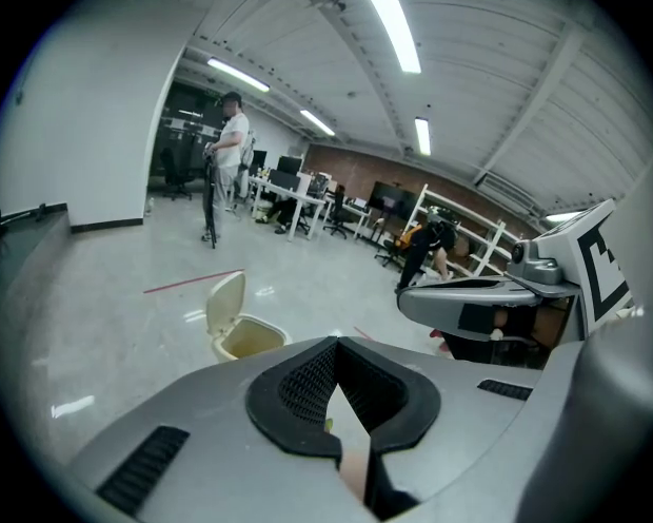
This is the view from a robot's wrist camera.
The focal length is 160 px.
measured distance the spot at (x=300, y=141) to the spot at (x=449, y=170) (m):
4.8
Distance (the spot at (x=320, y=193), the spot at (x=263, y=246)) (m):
1.2
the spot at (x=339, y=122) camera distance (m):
3.5
